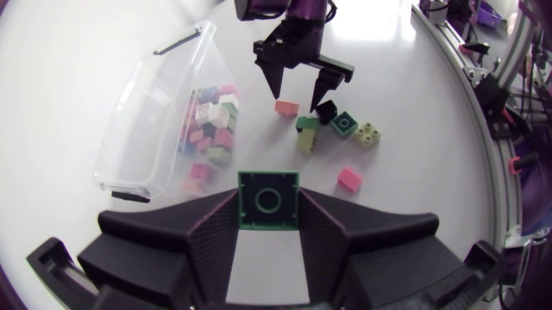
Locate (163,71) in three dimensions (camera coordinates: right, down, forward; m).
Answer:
(-0.223, -0.147, 0.358)

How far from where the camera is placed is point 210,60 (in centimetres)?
28.0

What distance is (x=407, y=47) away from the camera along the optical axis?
324 millimetres

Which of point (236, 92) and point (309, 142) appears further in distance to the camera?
point (236, 92)

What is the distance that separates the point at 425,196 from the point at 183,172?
13.08 inches

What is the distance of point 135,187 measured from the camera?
15.8 cm

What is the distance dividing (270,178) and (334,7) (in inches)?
10.64

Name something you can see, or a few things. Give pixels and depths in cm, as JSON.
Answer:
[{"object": "green brick", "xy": [269, 200], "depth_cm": 9.7}]

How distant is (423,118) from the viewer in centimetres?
25.6

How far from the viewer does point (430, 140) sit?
237 mm

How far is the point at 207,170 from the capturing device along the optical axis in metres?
0.262

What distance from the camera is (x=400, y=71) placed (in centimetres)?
30.7

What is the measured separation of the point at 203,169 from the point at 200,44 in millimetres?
173

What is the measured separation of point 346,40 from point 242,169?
0.368 meters

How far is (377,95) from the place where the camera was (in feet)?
1.000

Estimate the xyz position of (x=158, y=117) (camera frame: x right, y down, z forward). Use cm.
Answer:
(-22.4, -4.7, 35.3)

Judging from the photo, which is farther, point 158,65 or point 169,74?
point 169,74

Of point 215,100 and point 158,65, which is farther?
point 158,65
